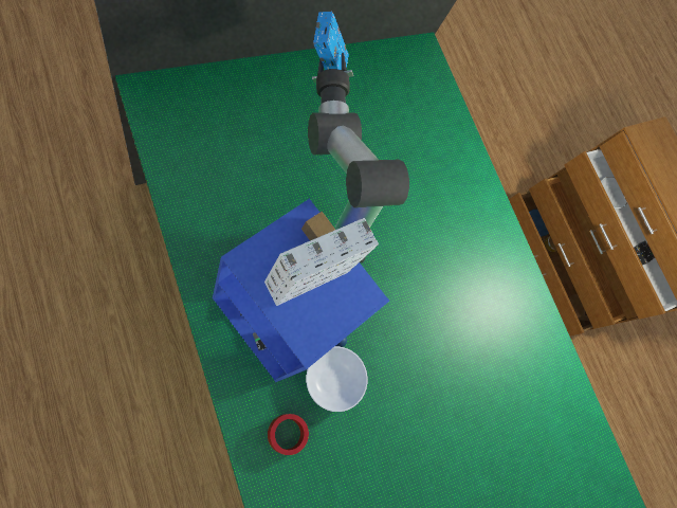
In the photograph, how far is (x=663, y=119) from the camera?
7.387 feet

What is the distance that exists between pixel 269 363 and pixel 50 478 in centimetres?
109.3

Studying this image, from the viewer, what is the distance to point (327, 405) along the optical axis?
1.407 m

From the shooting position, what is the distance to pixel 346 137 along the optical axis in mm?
1216

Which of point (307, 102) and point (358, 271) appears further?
point (307, 102)

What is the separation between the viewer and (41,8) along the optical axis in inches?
94.46

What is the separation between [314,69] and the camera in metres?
1.752

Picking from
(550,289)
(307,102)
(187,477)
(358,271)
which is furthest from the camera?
(550,289)

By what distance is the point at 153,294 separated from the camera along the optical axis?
85.19 inches

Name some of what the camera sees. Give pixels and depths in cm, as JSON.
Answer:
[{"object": "bowl", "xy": [337, 380], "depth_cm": 146.2}, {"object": "box", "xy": [319, 260], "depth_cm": 91.2}]

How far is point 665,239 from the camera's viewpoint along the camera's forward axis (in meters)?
2.127

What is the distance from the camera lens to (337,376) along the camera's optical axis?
4.809 ft

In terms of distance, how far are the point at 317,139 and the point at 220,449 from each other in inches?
54.60

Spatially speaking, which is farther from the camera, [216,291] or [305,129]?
[305,129]

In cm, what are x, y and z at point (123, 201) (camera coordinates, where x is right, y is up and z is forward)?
(-92.4, 22.5, 224.2)

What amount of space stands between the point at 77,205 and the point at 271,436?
4.666 feet

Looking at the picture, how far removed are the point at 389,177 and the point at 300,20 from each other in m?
0.788

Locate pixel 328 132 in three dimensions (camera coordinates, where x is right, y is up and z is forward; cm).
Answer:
(-2.4, 28.9, 124.4)
